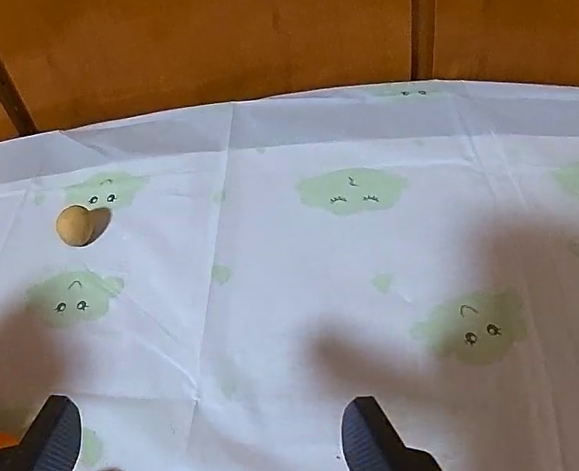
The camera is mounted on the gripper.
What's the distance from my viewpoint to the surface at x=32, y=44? 359 millimeters.
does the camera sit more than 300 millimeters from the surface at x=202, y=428 No.
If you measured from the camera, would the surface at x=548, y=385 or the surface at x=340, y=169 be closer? The surface at x=548, y=385.
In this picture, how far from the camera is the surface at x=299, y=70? 398 millimeters.
